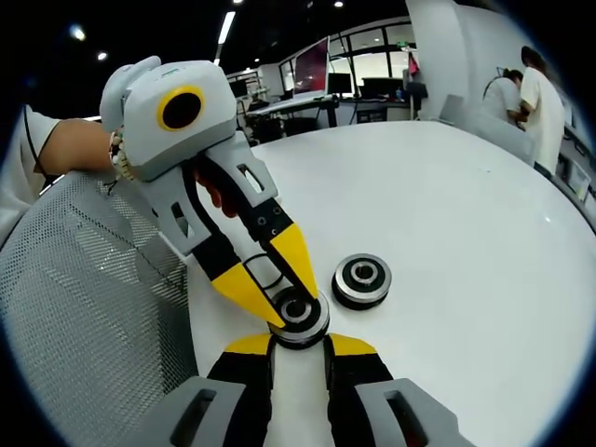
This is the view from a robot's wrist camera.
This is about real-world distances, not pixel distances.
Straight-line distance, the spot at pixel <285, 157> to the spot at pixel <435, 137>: 483 millimetres.
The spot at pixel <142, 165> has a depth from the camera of 78 millimetres.
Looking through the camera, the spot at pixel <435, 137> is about 455 millimetres away.
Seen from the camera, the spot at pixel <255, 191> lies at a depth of 124 millimetres.
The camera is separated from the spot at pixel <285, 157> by 389 millimetres.
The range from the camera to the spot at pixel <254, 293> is 107 millimetres.
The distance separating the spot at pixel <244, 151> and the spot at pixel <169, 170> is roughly 54 millimetres.
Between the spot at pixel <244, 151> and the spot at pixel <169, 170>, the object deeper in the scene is the spot at pixel <244, 151>.
